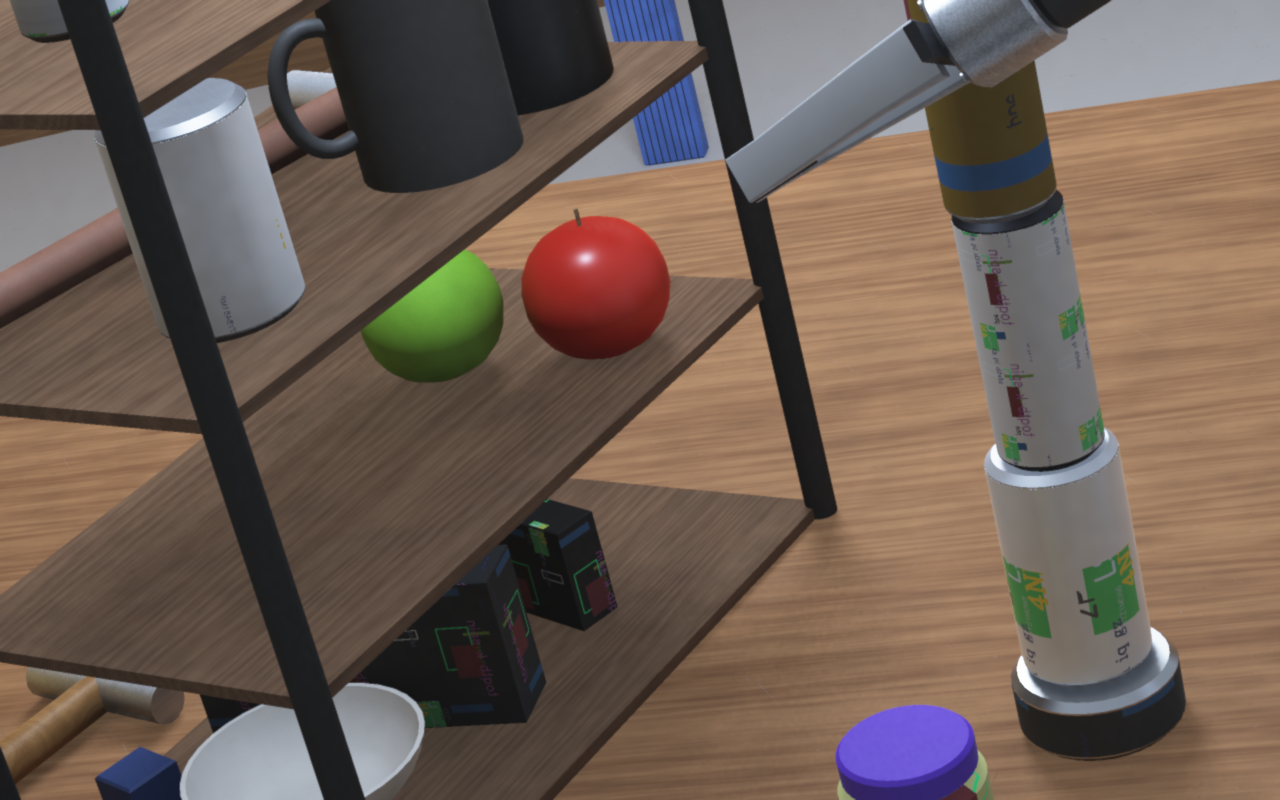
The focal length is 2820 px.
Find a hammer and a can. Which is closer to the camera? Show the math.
Hammer: pixel (79, 713), depth: about 165.7 cm
Can: pixel (1103, 708), depth: about 139.1 cm
Compare the depths: 139.1 < 165.7
Closer: can
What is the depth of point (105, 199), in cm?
474.4
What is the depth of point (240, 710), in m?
1.597
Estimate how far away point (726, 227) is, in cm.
214.0
